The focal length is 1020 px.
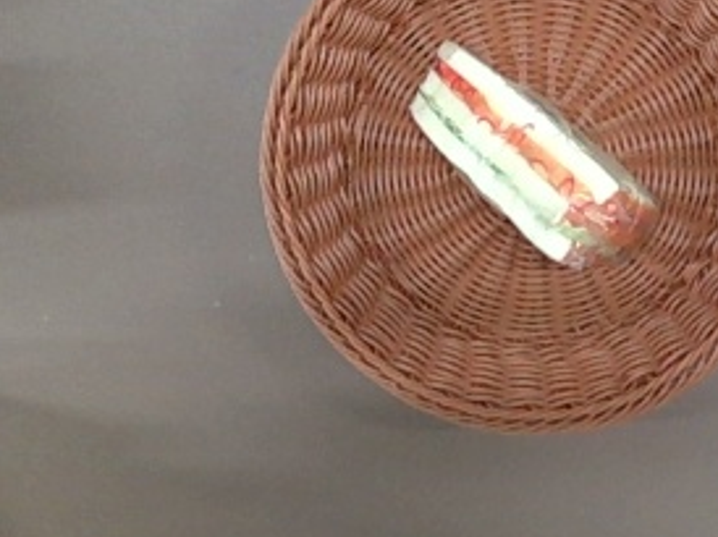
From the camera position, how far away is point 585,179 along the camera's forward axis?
46.4 cm

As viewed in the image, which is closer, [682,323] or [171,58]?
[682,323]

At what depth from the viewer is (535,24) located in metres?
0.556

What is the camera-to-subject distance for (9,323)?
2.172 ft

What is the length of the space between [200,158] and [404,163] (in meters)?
0.122

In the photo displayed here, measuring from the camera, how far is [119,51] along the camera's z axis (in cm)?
61.6

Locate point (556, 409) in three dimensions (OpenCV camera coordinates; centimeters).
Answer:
(11.1, 7.9, 56.3)

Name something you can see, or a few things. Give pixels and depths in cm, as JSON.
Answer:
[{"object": "basket", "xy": [334, 226], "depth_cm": 58.6}]

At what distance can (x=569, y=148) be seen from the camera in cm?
47.4

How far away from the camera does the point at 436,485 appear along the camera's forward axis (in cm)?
63.8

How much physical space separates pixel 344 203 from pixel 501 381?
0.136 meters

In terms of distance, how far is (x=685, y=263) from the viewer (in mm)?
566

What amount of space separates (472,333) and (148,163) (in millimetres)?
215

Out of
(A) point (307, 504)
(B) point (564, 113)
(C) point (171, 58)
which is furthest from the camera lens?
(A) point (307, 504)

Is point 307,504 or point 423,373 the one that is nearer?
point 423,373

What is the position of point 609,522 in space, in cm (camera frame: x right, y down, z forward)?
(15.7, 16.0, 62.5)

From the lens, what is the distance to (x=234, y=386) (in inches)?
25.45

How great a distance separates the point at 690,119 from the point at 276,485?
338 mm
